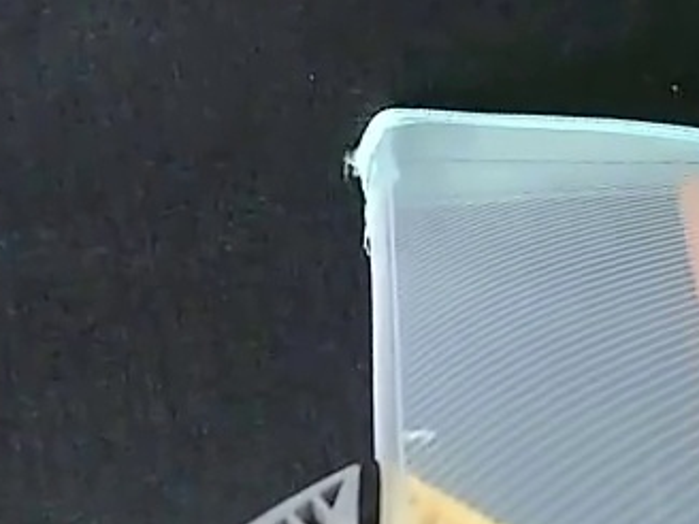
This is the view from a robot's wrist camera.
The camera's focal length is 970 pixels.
Prompt: Camera-to-translucent pouch near column 659, row 397 range (centimetres)? Number only.
Response: 20.7

Prompt: Camera-to-spot at column 648, row 378 range (centimetres)? Number only.
Response: 21.0

Prompt: Camera-to-spot at column 256, row 390 range (centimetres)? Number only.
Response: 27.1

